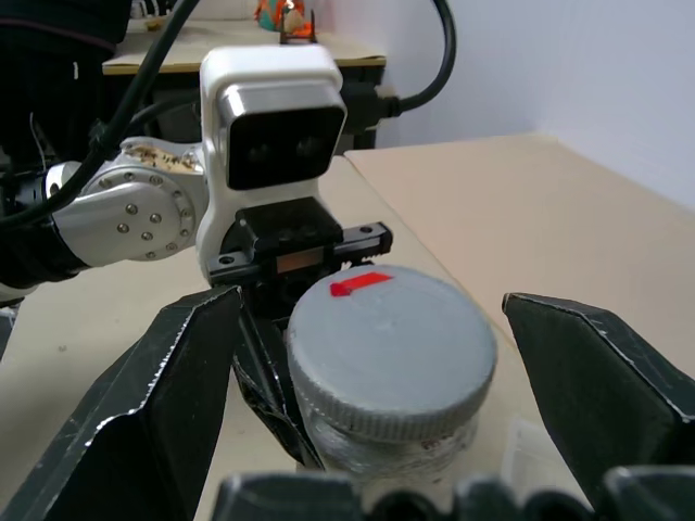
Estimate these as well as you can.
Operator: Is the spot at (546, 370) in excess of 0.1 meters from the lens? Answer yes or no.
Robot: no
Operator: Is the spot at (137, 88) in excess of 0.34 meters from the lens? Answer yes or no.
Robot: no
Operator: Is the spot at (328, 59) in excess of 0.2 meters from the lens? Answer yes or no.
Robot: no
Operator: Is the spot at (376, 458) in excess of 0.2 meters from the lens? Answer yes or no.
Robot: no
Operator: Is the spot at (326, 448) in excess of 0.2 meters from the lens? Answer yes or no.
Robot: no
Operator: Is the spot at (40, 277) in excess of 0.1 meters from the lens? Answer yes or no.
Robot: yes
